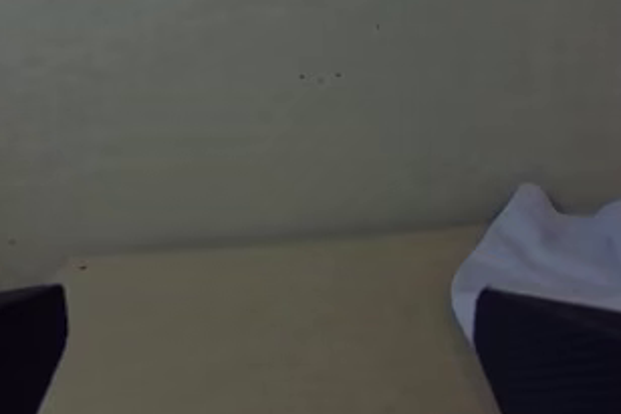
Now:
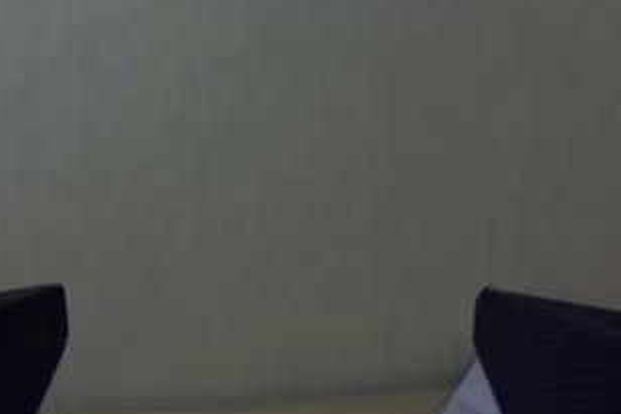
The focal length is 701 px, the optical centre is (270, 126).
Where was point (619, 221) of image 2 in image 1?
out of view
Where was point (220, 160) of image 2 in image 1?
out of view
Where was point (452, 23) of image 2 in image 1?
out of view
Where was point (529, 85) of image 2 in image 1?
out of view
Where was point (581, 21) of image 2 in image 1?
out of view
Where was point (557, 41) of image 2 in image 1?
out of view
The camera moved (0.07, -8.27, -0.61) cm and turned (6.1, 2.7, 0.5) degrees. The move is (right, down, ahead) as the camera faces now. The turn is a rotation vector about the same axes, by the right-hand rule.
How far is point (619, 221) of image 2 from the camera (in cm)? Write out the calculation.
In image 1: out of view, so can't triangulate
Depth by eye ~ 56.4 cm
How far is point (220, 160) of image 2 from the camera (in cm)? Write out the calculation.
In image 1: out of view, so can't triangulate
Depth by eye ~ 56.8 cm
